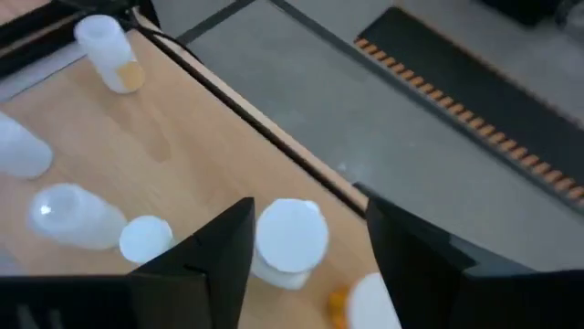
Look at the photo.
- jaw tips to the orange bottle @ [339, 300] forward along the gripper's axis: 2.8 in
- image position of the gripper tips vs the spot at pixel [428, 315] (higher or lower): higher
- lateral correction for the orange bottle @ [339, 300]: right
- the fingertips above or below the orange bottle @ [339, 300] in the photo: above
